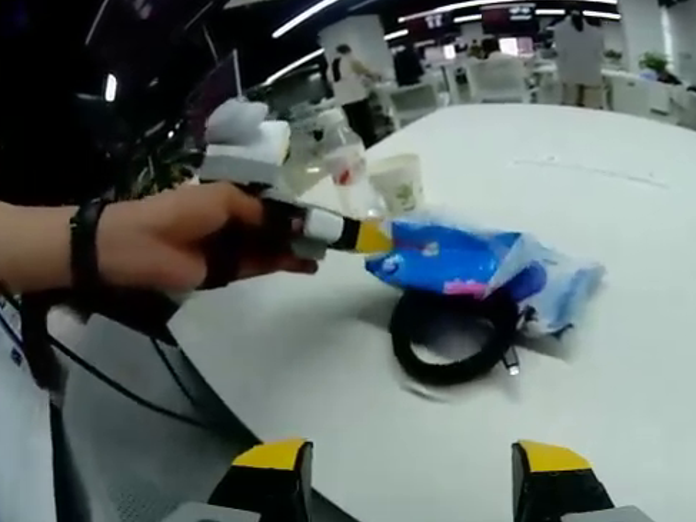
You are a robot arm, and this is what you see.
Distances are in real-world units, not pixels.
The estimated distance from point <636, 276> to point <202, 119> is 92 cm.
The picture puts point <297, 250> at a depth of 25 cm.
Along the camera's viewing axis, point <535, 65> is 215 cm out.
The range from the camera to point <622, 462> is 10 cm.
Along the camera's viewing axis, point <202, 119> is 68 cm out.
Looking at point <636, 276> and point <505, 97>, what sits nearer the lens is point <636, 276>.
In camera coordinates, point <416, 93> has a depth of 226 cm.
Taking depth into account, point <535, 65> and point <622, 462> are 337 cm apart.
